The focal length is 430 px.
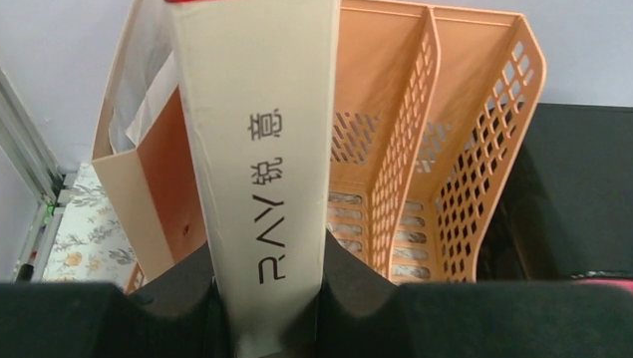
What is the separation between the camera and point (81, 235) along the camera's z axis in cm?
50.0

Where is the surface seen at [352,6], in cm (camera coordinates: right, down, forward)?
(3.1, -15.4, 37.9)

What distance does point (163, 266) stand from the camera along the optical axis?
0.271m

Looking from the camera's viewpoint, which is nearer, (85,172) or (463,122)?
(463,122)

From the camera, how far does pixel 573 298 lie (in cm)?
3.5

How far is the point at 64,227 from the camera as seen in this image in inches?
19.81

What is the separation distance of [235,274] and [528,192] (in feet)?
1.198

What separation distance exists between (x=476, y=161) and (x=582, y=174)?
0.089 meters

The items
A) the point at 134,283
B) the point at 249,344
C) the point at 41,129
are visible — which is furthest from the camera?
the point at 41,129

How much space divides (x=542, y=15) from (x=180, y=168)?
0.423 metres

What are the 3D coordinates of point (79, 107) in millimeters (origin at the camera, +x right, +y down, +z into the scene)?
(-284, -86, 487)

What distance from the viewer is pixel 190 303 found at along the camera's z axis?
0.069m

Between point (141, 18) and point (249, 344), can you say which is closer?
point (249, 344)

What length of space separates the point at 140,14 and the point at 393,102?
0.879 ft

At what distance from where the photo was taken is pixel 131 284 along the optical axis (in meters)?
0.385

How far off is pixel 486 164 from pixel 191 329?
1.298 feet

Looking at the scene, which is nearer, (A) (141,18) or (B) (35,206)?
(A) (141,18)

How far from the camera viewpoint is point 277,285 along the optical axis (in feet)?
0.272

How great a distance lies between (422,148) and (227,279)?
45.0 cm

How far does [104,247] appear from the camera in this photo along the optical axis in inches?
19.42

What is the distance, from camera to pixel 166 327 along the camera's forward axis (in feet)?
0.165

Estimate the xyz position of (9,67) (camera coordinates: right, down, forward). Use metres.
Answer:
(-0.334, -0.121, 0.433)

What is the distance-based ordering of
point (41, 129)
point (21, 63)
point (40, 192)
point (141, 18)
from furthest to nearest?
point (40, 192), point (41, 129), point (21, 63), point (141, 18)
